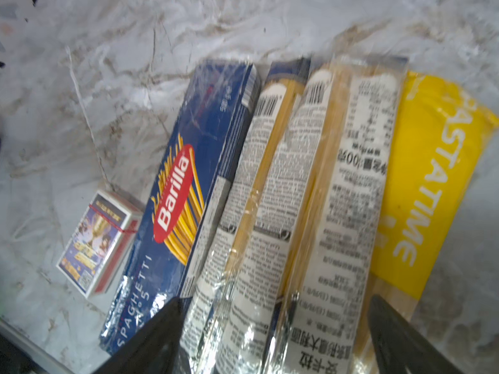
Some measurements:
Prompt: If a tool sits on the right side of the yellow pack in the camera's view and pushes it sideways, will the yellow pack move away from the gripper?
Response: no

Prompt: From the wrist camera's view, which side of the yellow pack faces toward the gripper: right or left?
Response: left

